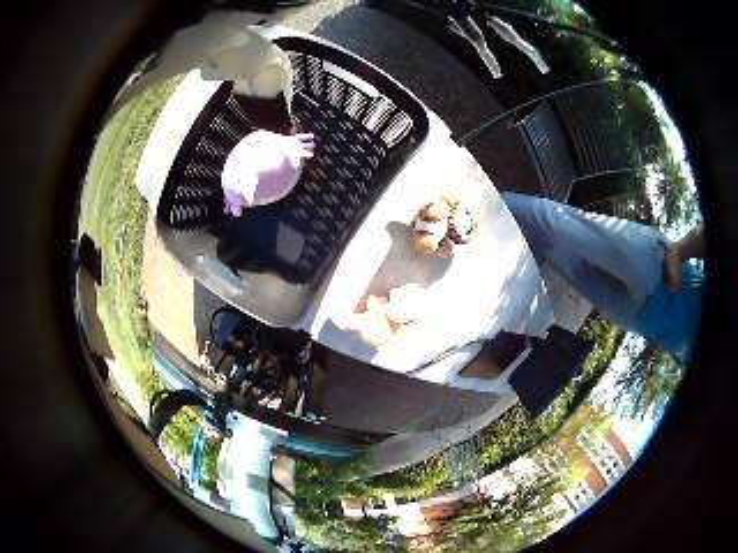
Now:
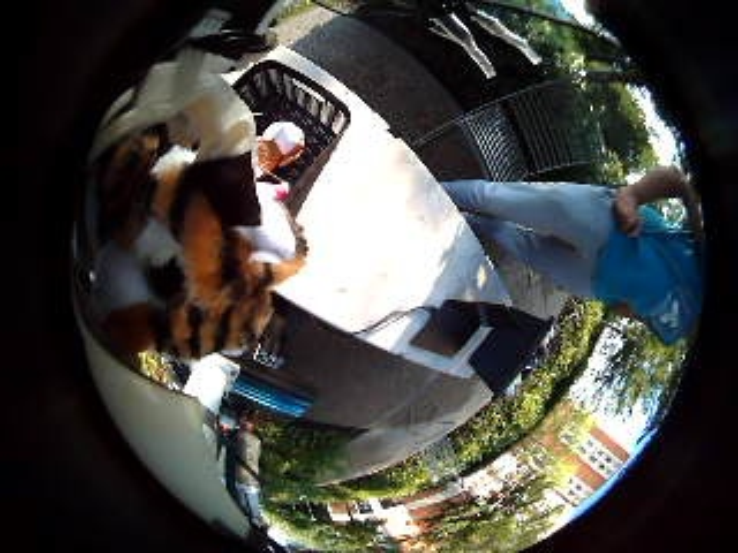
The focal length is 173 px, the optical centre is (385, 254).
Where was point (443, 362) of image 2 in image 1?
[484, 384]
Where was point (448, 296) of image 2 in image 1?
[503, 326]
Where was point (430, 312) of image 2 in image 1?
[482, 344]
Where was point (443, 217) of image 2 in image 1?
[508, 242]
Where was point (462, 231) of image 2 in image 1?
[524, 257]
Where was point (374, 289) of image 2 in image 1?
[431, 330]
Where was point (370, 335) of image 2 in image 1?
[421, 372]
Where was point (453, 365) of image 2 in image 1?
[492, 384]
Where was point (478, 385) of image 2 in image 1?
[505, 390]
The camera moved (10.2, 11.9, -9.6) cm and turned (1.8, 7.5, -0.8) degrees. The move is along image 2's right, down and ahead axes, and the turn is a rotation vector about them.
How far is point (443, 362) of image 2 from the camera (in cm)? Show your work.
Match in image 1: (484, 384)
Lens distortion: too large to triangulate
Estimated depth ~ 81.8 cm
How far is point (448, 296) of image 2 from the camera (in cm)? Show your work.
Match in image 1: (503, 326)
Lens distortion: too large to triangulate
Estimated depth ~ 68.0 cm
